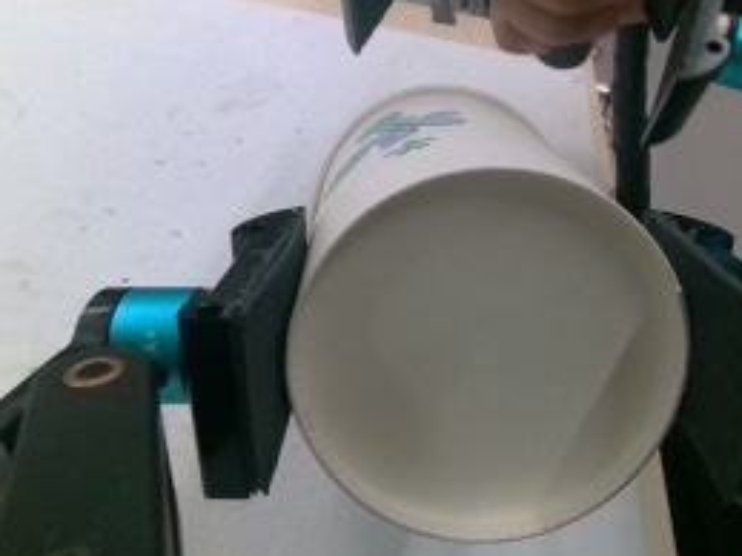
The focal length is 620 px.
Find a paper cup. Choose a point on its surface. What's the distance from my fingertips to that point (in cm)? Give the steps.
Where the fingertips would meet: at (471, 289), depth ≈ 11.4 cm
Paper cup: at (488, 336), depth ≈ 7.7 cm
Forward = object depth − fingertip depth = 7.7 − 11.4 = -3.7 cm
Right of the fingertips ≈ -0.1 cm
Down from the fingertips ≈ 0.4 cm
Distance = √(forward² + right² + down²) = √((-3.7)² + (-0.1)² + 0.4²) = 3.7 cm
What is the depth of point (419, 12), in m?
0.512
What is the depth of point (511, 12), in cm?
23.0
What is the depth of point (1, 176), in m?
0.278
